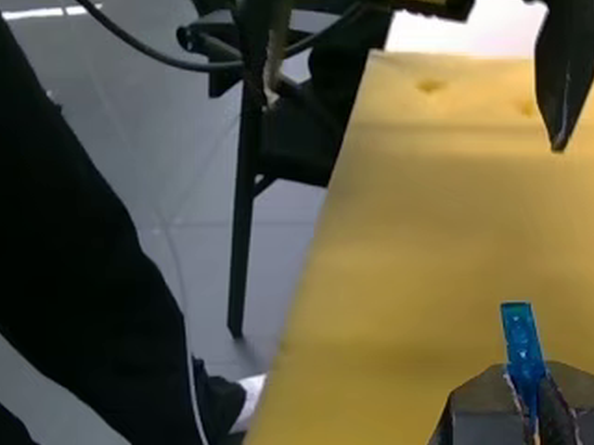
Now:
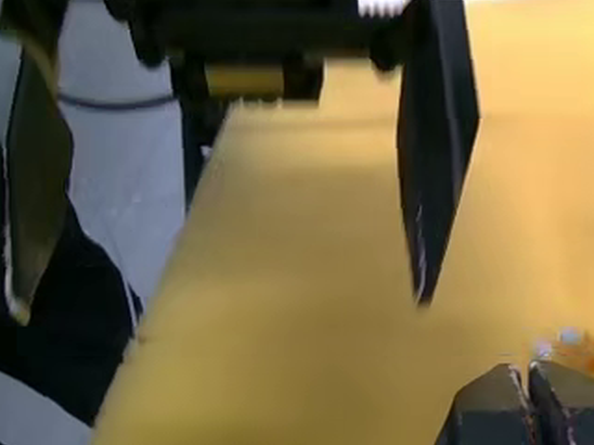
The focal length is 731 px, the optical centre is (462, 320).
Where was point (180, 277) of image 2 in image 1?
[312, 294]
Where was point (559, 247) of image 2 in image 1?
out of view
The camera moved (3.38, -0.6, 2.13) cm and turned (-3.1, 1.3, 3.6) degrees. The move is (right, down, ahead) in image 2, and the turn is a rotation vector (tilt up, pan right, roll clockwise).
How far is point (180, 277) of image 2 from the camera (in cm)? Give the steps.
In image 1: (312, 294)
Lens distortion: small
Corrected for the turn = (312, 294) rotated by (3.1, -1.3, -3.6) degrees = (292, 264)
Parallax in x = 292 - 180 = 112 px
Pixels from centre = 292 - 462 = -170 px
Depth = (focal length * move right - pixels from centre * move ahead) / parallax = (731 * 3.38 - (-170) * 2.13) / 112 = (2470.78 - (-362.1)) / 112 = 2832.88 / 112 = 25.3 cm
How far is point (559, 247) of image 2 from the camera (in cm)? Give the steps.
In image 1: out of view, so can't triangulate
Depth by eye ≈ 24.5 cm
